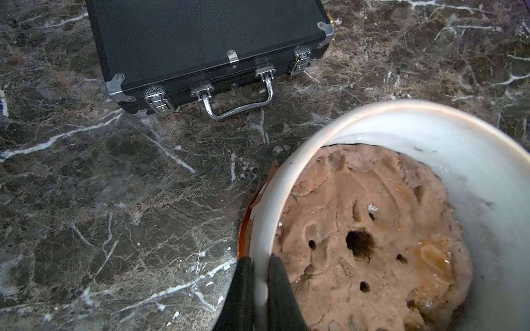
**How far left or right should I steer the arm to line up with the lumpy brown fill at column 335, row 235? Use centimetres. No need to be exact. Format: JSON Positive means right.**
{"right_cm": 5}

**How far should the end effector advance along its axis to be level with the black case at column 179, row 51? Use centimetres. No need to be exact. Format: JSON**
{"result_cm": 20}

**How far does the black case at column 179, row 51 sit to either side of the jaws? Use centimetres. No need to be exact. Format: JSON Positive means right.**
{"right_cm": -10}

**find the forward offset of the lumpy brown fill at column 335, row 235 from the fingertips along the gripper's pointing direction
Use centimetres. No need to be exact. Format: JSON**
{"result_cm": 3}

